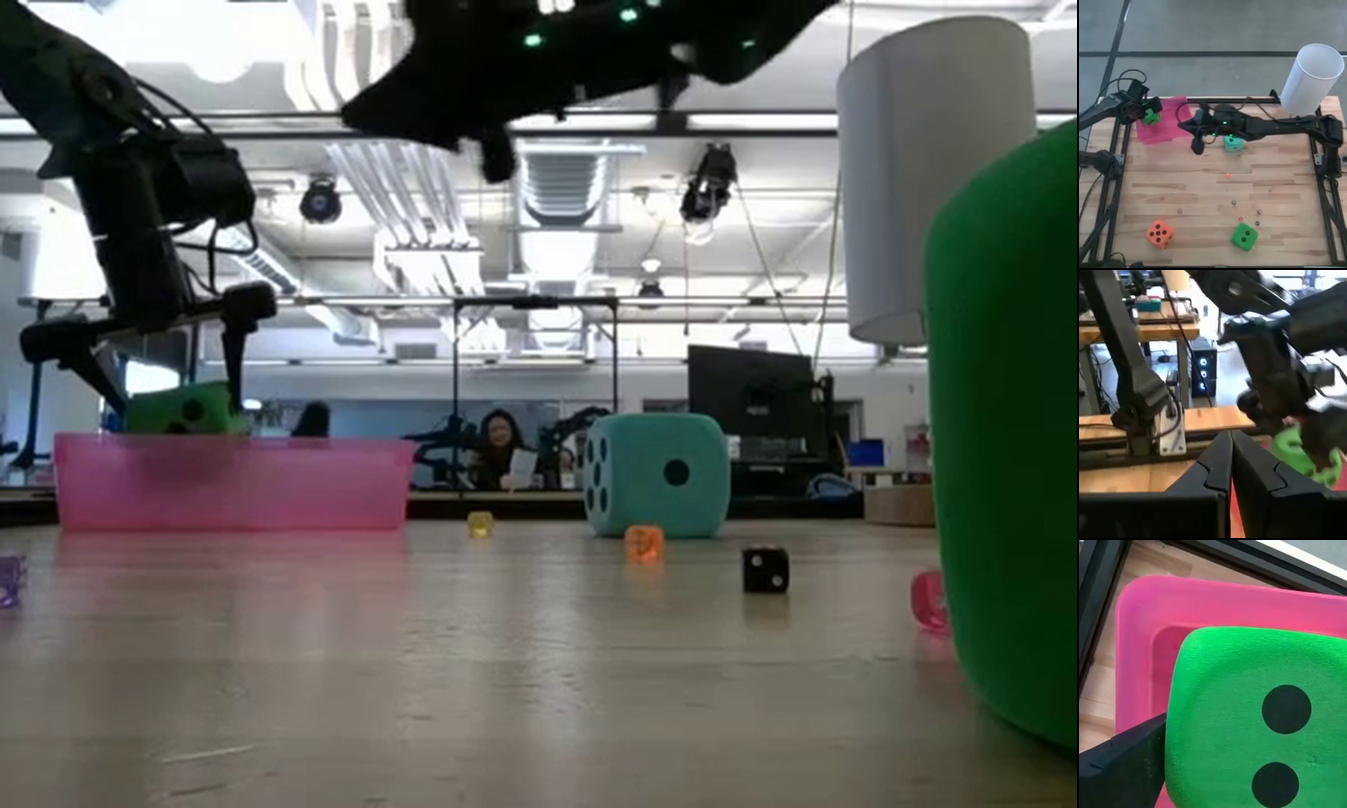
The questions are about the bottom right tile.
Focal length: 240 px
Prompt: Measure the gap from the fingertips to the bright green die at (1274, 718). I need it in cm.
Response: The straight-line distance between the gripper tips and the bright green die at (1274, 718) is 2.6 cm.

